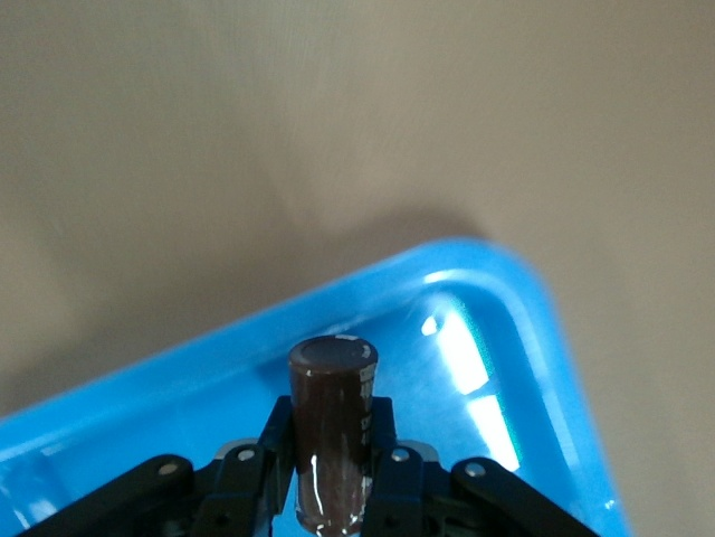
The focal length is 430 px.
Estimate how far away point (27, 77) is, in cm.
16.1
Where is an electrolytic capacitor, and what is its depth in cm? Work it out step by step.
Location: (331, 366)
Endpoints: (295, 436), (369, 436)
Apparent span = 369 - 295 = 74 px
Actual span ≈ 2.3 cm
Distance = focal length × actual span / apparent span = 430 × 2.3 / 74 = 13.4 cm
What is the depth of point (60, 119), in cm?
16.3
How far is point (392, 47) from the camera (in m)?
0.162
